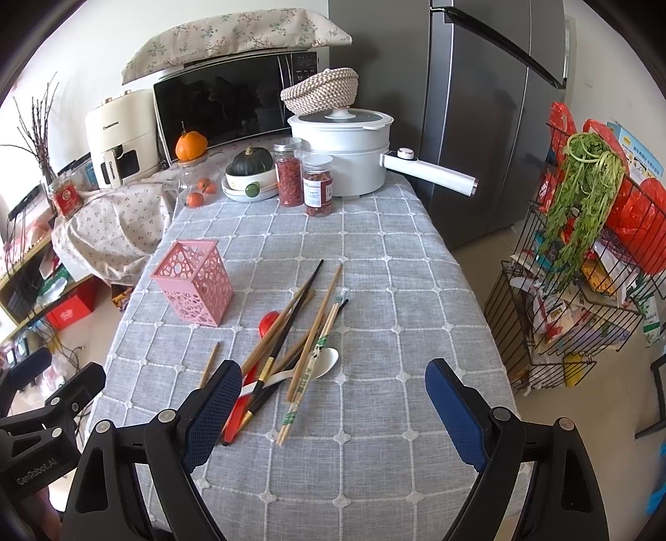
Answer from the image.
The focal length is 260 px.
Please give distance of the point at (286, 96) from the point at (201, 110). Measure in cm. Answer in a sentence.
Measured point to point, the point at (286, 96) and the point at (201, 110) are 24.7 cm apart.
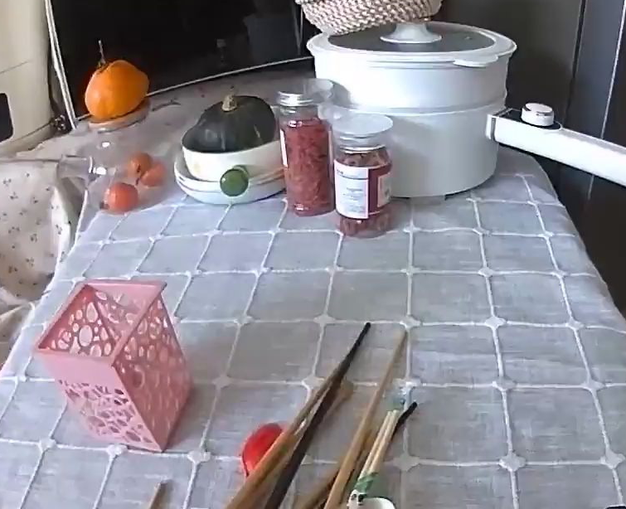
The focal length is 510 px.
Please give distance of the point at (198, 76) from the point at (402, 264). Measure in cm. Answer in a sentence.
Measured point to point, the point at (198, 76) and the point at (402, 264) are 43.3 cm apart.
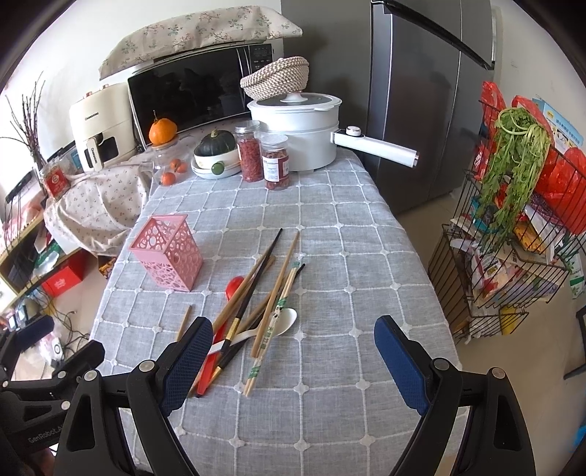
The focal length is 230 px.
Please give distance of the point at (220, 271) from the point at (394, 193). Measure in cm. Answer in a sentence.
Measured point to point, the point at (220, 271) and the point at (394, 193) are 66.7 cm apart.
